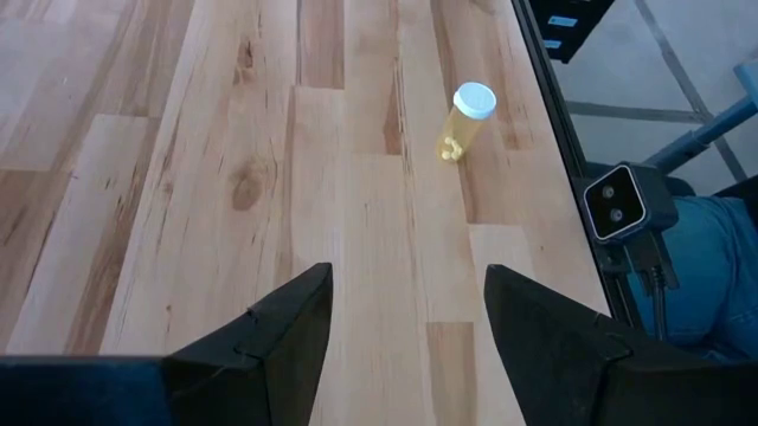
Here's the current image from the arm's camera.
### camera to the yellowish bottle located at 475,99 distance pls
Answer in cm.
25.1 centimetres.

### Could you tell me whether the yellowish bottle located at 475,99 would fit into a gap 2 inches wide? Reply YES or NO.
YES.

